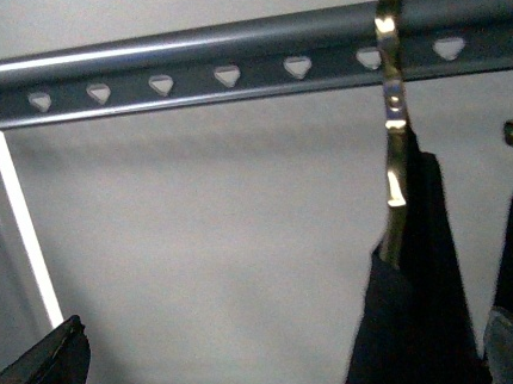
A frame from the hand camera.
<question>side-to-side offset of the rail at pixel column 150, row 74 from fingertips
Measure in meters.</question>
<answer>0.073 m to the left.</answer>
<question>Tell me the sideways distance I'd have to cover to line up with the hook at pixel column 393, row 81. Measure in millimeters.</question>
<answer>97 mm to the right.</answer>
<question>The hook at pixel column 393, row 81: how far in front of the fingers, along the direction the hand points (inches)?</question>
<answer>9.7 in.</answer>
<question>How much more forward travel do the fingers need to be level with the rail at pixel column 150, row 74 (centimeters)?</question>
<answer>29.1 cm.</answer>
